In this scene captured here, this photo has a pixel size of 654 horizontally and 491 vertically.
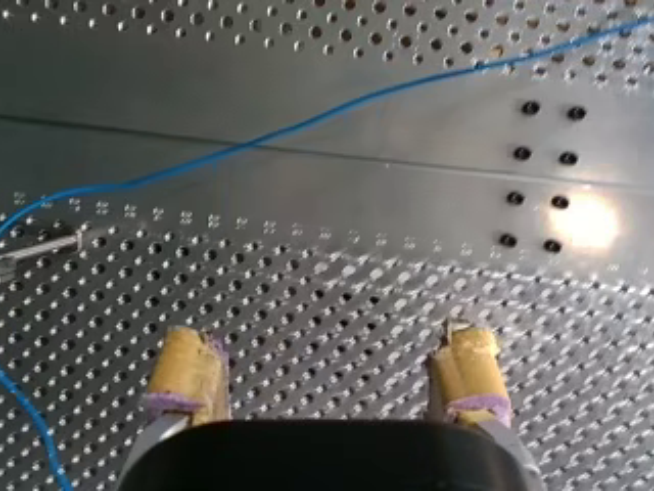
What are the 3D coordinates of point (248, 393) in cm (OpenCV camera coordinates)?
(-5.8, 11.0, 45.2)

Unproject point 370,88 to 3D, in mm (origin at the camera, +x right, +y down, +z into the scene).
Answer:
(30, -105, 418)

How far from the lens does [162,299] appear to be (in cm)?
44.4

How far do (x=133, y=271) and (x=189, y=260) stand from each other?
0.041 metres

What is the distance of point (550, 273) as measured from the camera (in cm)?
43.0

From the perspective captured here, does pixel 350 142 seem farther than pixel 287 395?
No

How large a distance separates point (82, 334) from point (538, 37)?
38.0 centimetres

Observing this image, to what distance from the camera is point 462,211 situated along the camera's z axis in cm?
42.7

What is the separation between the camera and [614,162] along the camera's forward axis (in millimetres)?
418

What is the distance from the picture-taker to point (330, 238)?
0.434 meters

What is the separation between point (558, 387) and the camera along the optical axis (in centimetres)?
44.1

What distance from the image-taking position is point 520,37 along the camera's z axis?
16.13 inches

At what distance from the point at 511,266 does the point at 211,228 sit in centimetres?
21.3

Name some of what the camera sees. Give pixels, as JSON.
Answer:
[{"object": "blue cable", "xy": [295, 129]}]

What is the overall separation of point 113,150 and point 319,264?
0.165 m

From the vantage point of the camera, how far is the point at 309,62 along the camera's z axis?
0.417 m

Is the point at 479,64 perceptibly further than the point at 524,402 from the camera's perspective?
No
